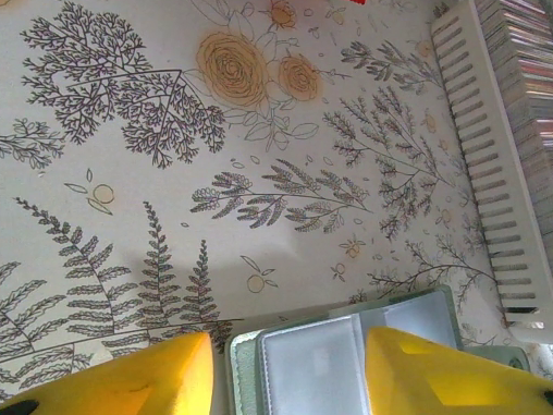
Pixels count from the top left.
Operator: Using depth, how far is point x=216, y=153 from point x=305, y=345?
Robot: 0.093 metres
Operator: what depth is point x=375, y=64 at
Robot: 0.277 metres
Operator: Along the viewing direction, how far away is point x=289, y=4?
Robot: 0.241 metres
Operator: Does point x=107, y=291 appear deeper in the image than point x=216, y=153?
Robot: no
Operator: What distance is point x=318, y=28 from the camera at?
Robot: 0.252 metres
